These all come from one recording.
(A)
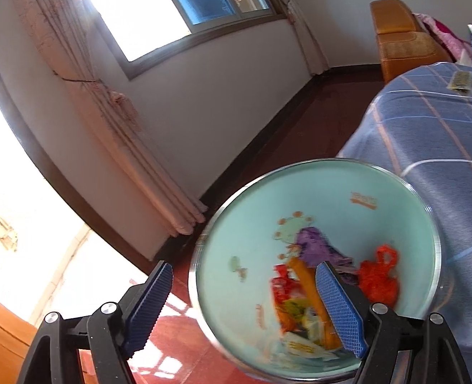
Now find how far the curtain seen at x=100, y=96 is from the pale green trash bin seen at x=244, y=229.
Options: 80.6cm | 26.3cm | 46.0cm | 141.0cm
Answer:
80.6cm
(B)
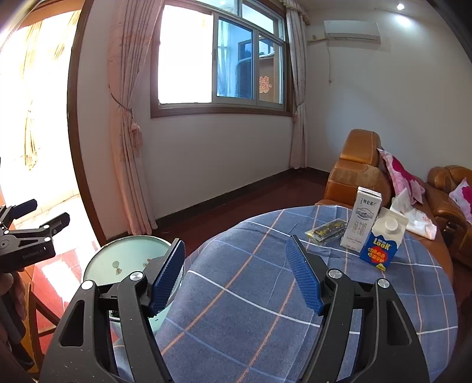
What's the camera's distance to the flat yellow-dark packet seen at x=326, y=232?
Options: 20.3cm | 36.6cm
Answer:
36.6cm
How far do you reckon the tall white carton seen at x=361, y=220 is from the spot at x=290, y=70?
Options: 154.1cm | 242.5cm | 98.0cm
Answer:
242.5cm
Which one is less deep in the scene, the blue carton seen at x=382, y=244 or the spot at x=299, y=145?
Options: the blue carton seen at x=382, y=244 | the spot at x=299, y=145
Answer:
the blue carton seen at x=382, y=244
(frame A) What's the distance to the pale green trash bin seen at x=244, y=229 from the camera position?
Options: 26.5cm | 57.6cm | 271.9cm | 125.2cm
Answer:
26.5cm
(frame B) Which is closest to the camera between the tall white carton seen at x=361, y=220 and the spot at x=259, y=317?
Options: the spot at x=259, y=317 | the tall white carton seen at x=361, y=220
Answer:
the spot at x=259, y=317
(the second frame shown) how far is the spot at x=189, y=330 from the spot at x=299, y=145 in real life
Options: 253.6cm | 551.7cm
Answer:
253.6cm
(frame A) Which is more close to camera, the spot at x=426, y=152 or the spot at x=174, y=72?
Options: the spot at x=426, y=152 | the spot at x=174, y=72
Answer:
the spot at x=426, y=152
